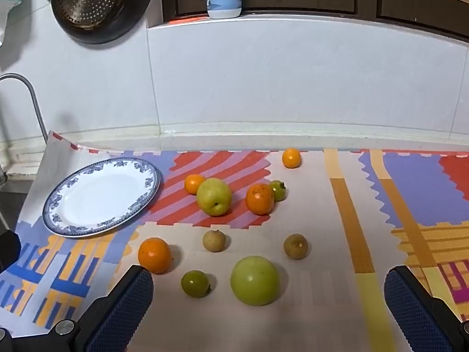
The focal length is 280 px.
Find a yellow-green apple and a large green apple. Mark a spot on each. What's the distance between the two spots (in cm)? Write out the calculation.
Yellow-green apple: at (214, 196), depth: about 35.7 cm
Large green apple: at (255, 280), depth: about 25.1 cm
Offset across the image: about 9.3 cm
Depth offset = 35.7 - 25.1 = 10.6 cm
Straight-line distance = sqrt(offset across the image^2 + depth offset^2) = sqrt(9.3^2 + 10.6^2) = 14.1 cm
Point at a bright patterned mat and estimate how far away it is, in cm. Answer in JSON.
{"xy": [356, 326], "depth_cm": 23.9}
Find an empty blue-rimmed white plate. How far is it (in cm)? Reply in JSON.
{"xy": [57, 221], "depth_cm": 34.4}
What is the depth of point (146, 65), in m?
0.436
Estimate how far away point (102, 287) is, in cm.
26.9
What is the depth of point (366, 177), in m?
0.458
